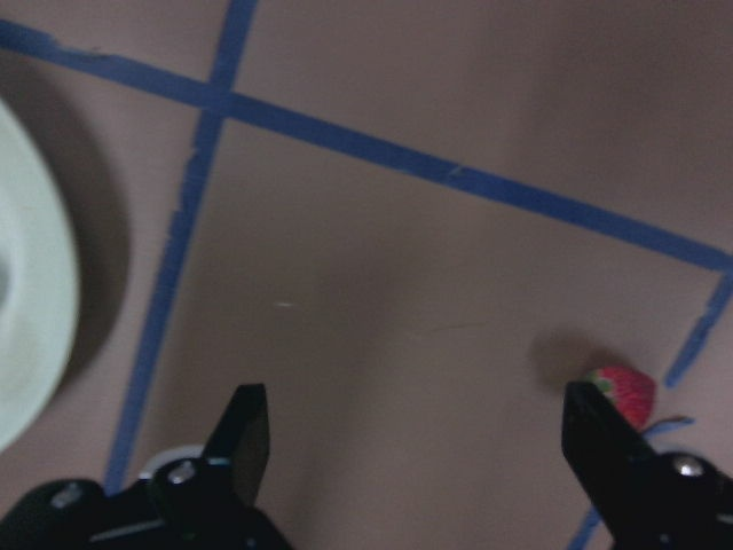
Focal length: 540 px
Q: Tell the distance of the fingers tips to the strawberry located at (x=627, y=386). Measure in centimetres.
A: Right now, the strawberry located at (x=627, y=386) is 13.3 centimetres from the gripper tips.
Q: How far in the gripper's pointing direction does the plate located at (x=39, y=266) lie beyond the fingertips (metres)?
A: The approach depth from the fingertips to the plate located at (x=39, y=266) is about 0.063 metres.
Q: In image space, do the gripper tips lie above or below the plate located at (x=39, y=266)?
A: In the shot, the gripper tips are below the plate located at (x=39, y=266).
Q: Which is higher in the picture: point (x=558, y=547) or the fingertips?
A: The fingertips are higher in the picture.
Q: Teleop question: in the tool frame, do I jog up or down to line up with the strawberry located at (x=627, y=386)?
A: In the gripper frame, pointing straight at the strawberry located at (x=627, y=386) requires the gripper to move down.
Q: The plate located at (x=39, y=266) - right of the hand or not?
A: no
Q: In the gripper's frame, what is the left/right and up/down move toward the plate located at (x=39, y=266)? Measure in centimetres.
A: Aligning the claw with the plate located at (x=39, y=266) in the gripper frame takes 15.1 centimetres to the left and 2.8 centimetres up.
